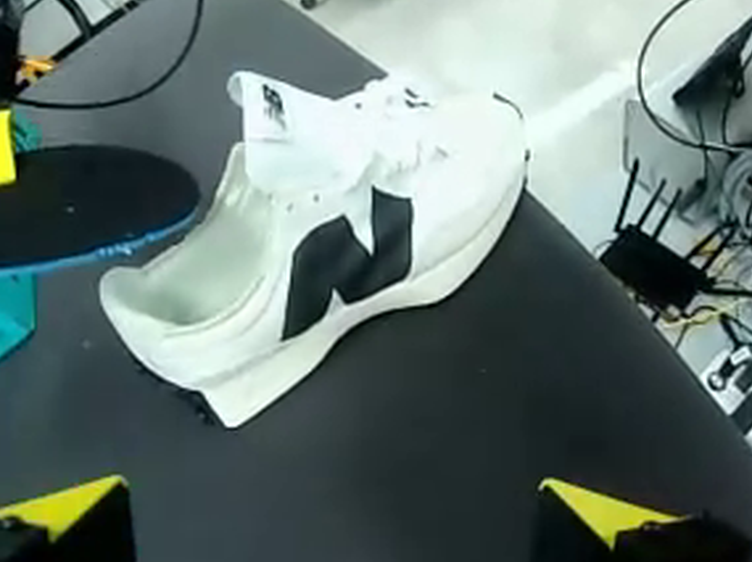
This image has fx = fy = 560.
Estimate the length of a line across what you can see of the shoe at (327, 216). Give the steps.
Real span ≈ 22.9 cm
Edge pixels: (206, 403), (409, 91)
Apparent span = √((409 - 206)² + (403 - 91)²) = 372 px
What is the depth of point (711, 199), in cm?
86.0
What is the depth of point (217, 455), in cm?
34.8
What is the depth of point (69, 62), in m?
0.847
